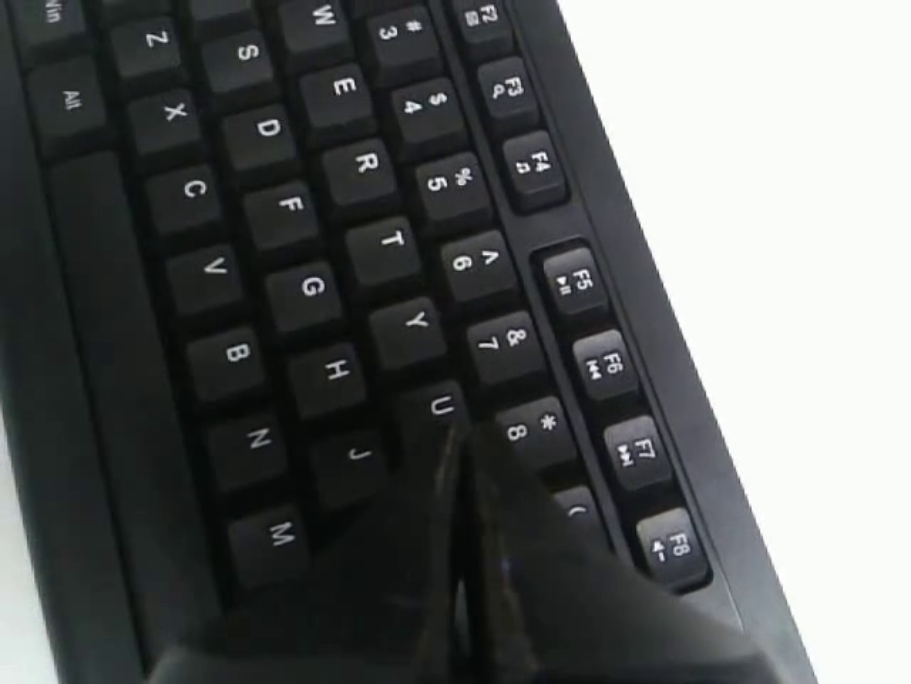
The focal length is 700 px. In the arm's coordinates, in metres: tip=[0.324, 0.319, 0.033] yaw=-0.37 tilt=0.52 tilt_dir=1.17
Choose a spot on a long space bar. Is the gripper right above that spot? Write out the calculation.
Long space bar: pixel (160, 520)
Spot straight below the gripper: (456, 497)
Gap right in the image: about -0.059 m
Gap up in the image: about -0.006 m
Image right, in the arm's axes = (cos(yaw), sin(yaw)) = (cos(-0.37), sin(-0.37)) = (0.932, -0.362)
Image up, in the arm's axes = (-sin(yaw), cos(yaw)) = (0.362, 0.932)
Move = gap right * image right + gap up * image up = -0.059 * (0.932, -0.362) + (-0.006) * (0.362, 0.932) = (-0.057, 0.016) m
Target = tip + move = (0.324, 0.319) + (-0.057, 0.016) = (0.267, 0.335) m
Length of the move = sqrt((-0.057)^2 + 0.016^2) = 0.059 m
Lined up (within 0.02 m)? 0.059 >= 0.02, so no
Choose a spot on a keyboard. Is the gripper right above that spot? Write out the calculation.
Keyboard: pixel (330, 231)
Spot straight below the gripper: (456, 497)
Gap right in the image: about -0.028 m
Gap up in the image: about 0.057 m
Image right, in the arm's axes = (cos(yaw), sin(yaw)) = (cos(-0.37), sin(-0.37)) = (0.932, -0.362)
Image up, in the arm's axes = (-sin(yaw), cos(yaw)) = (0.362, 0.932)
Move = gap right * image right + gap up * image up = -0.028 * (0.932, -0.362) + 0.057 * (0.362, 0.932) = (-0.005, 0.063) m
Target = tip + move = (0.324, 0.319) + (-0.005, 0.063) = (0.319, 0.382) m
Length of the move = sqrt((-0.005)^2 + 0.063^2) = 0.063 m
Lined up (within 0.02 m)? 0.063 >= 0.02, so no
